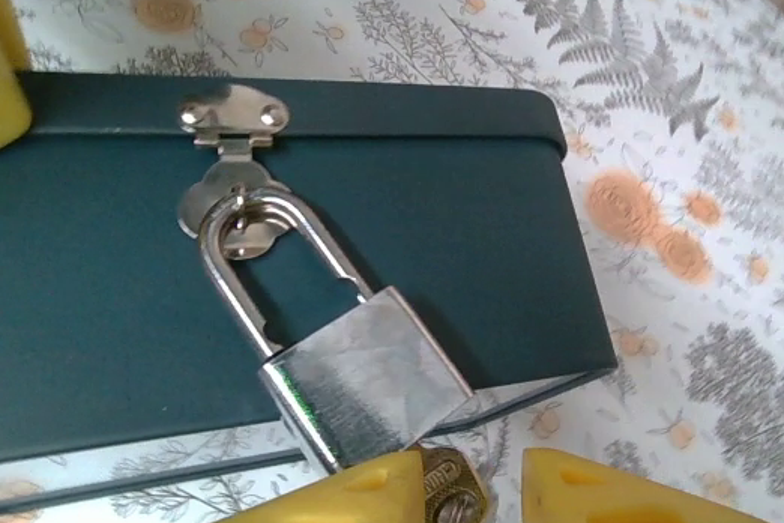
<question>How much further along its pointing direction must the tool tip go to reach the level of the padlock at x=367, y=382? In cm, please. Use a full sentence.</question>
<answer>Ignoring sideways offset, the padlock at x=367, y=382 is ahead of the fingertips along the gripper's axis by 1.4 cm.</answer>
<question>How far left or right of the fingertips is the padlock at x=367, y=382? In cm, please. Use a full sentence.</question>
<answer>I need to move sideways to line up with the padlock at x=367, y=382, and the move is 1.8 cm left.</answer>
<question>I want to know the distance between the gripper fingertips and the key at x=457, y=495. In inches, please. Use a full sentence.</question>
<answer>Right now, the key at x=457, y=495 is 0.3 in from the gripper tips.</answer>
